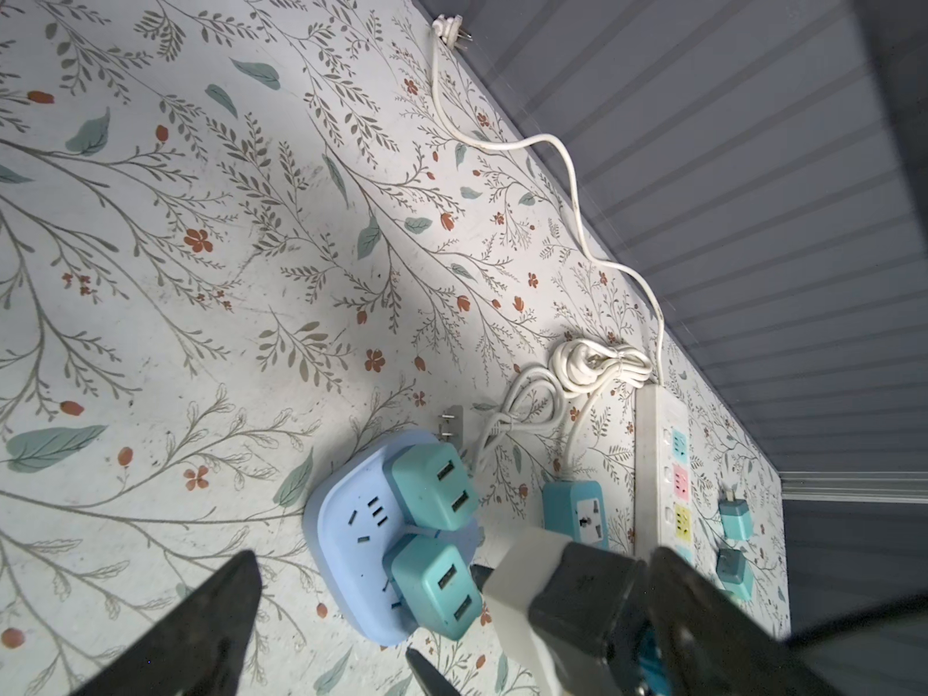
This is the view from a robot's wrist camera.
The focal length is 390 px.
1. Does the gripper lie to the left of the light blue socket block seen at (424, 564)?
No.
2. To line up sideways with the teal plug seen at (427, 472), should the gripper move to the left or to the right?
left
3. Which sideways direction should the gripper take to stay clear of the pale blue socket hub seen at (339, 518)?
right
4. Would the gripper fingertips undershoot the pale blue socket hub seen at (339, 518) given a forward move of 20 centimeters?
No.
